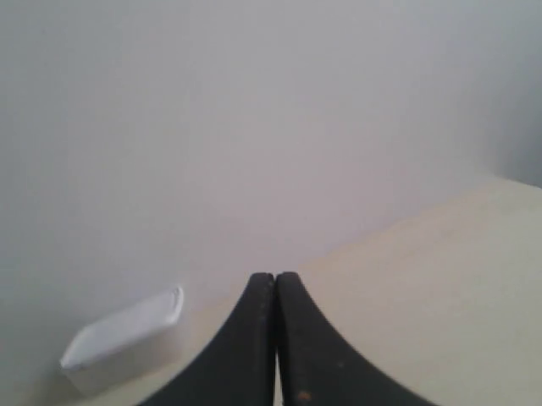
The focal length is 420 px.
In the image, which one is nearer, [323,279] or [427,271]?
[427,271]

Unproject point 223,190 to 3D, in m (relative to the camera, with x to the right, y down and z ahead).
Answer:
(-0.075, 0.005, 0.678)

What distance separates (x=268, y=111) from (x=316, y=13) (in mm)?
157

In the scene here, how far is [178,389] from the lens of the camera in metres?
0.07

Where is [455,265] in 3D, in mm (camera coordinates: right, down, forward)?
(237, 100, 538)

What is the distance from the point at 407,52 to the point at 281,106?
21.0 cm

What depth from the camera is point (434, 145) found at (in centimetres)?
69.6

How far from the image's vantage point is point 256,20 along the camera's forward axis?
0.60m

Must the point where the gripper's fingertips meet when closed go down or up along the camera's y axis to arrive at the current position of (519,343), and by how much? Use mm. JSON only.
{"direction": "down", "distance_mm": 110}

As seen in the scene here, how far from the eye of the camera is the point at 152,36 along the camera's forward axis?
59.7 cm

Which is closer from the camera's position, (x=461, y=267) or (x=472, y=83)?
(x=461, y=267)

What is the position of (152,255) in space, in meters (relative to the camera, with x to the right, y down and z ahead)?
(-0.198, 0.114, 0.703)

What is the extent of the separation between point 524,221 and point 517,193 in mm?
93

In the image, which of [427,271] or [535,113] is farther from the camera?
[535,113]

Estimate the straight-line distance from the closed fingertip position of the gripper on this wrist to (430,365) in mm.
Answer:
348

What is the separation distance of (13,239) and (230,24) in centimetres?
47.7

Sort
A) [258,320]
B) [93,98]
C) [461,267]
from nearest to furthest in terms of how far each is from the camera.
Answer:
[258,320], [461,267], [93,98]

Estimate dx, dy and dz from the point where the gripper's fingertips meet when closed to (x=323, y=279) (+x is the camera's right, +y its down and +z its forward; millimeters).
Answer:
(81, 107, 518)

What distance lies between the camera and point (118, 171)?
65.2 centimetres

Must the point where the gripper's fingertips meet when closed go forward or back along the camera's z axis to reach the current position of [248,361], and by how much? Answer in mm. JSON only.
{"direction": "back", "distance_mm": 47}

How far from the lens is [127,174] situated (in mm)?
655

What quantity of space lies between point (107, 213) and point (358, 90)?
1.450 ft

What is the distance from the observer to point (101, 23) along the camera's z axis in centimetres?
58.5

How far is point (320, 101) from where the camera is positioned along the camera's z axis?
0.65 m

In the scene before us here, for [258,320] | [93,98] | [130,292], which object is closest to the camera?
[258,320]

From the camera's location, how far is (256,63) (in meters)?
0.62

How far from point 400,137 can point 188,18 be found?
375 mm
